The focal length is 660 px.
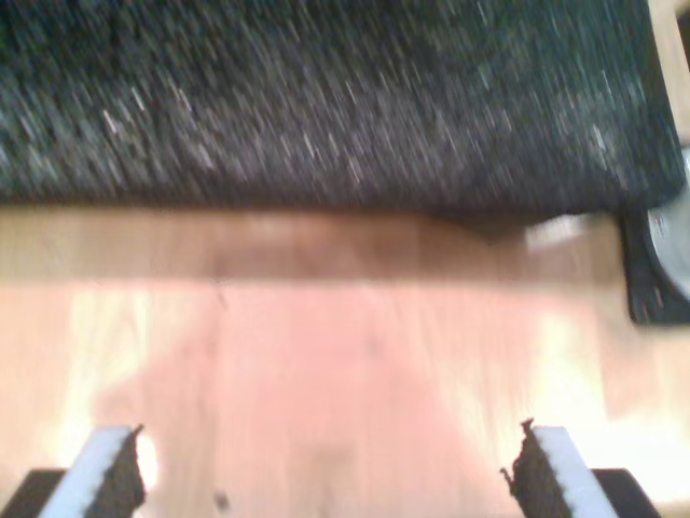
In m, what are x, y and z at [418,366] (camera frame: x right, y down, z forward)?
(0.047, 0.066, 0.425)

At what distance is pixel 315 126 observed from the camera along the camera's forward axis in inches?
13.24

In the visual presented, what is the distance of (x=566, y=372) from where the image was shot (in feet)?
1.470

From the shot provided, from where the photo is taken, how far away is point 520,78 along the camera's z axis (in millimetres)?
366

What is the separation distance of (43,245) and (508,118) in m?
0.274

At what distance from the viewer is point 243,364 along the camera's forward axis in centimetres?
40.0

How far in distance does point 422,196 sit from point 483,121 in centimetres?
5.2

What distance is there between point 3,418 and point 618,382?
1.270 feet

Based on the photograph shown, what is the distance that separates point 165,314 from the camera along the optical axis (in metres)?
0.395

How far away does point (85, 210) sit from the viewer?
0.393 m

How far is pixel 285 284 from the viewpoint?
0.415 meters

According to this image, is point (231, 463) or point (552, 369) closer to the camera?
point (231, 463)

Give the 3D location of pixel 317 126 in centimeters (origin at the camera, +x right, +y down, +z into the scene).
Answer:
(-1.5, -7.0, 33.7)

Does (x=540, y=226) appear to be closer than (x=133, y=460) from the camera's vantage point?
No

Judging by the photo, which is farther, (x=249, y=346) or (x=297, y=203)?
(x=249, y=346)

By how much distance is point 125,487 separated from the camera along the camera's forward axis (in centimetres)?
12.0

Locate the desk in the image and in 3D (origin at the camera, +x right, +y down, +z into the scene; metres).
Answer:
[325,356], at (-0.013, 0.058, 0.413)

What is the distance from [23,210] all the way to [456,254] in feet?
0.885
